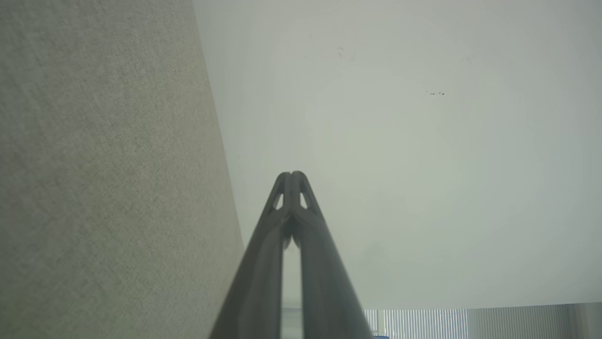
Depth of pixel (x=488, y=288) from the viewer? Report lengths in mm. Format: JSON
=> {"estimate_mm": 848}
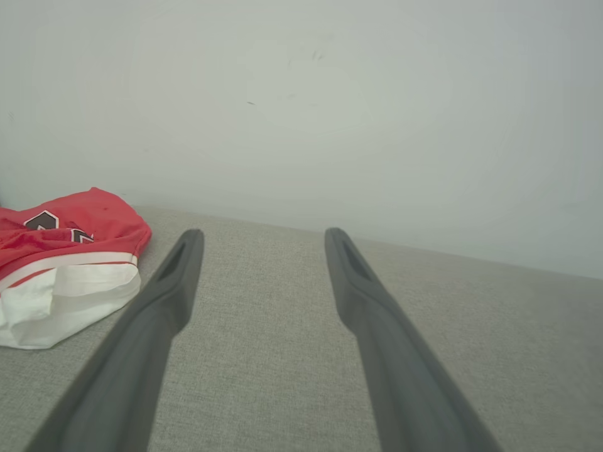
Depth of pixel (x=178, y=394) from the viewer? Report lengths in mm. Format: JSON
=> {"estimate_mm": 222}
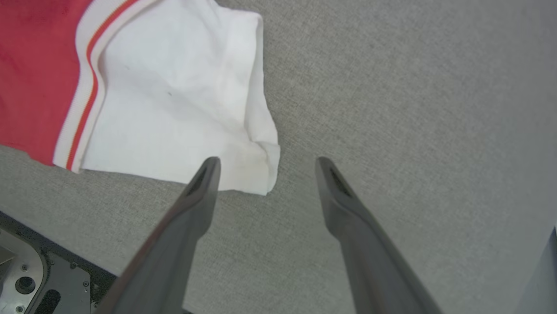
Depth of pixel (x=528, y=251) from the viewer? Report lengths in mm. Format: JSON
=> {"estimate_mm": 216}
